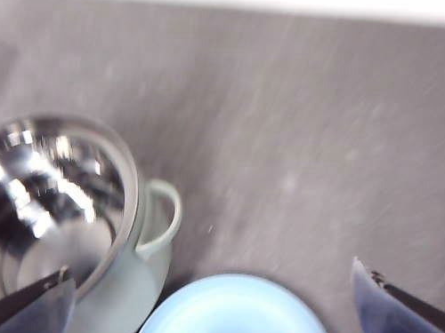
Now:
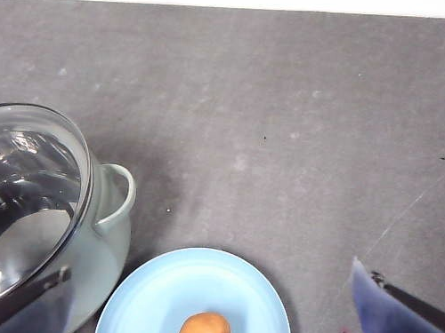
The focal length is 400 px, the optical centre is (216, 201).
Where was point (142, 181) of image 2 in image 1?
[184, 195]
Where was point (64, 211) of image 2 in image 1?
[104, 226]
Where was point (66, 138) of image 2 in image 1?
[112, 153]
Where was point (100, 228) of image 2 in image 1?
[142, 252]
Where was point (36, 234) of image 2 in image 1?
[74, 248]
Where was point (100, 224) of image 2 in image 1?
[143, 248]
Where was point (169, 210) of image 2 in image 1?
[211, 230]
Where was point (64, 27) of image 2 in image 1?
[113, 25]
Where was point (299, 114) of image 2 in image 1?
[358, 131]
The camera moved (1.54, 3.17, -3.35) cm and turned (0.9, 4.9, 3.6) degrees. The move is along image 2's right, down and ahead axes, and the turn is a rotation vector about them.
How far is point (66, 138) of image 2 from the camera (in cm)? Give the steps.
Match in image 1: (112, 153)
Lens distortion: small
Without the rotation = (112, 153) rotated by (-0.9, -4.9, -3.6) degrees = (72, 166)
Shift in y = 166 − 138 = 28 px
Pixels from centre = 166 − 201 = -35 px
Depth = (focal length × move down − pixels from centre × move ahead) ÷ shift = (400 × 3.17 − (-35) × (-3.35)) ÷ 28 = (1268 − 117.25) ÷ 28 = 1150.75 ÷ 28 = 41.1 cm
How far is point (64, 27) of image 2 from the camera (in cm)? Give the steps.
Match in image 1: (113, 25)
Lens distortion: small
Without the rotation = (113, 25) rotated by (-0.9, -4.9, -3.6) degrees = (65, 36)
Shift in y = 36 − 27 = 9 px, too small to triangulate
Depth by eye ≈ 74.7 cm
